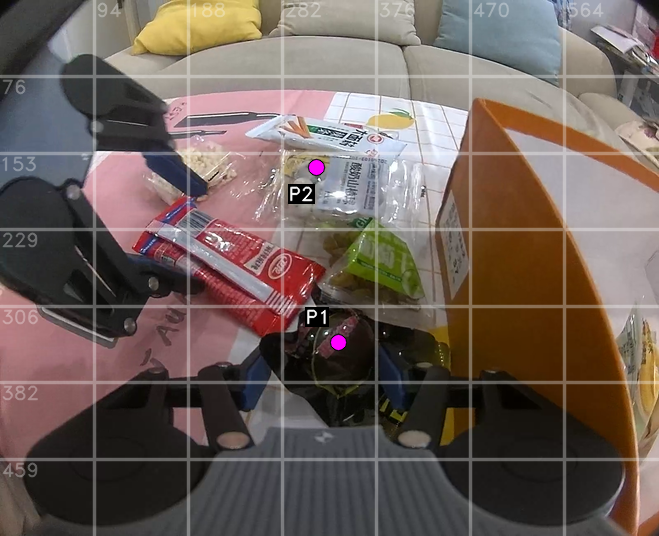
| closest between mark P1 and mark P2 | mark P1 |
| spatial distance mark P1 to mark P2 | 0.136 meters |
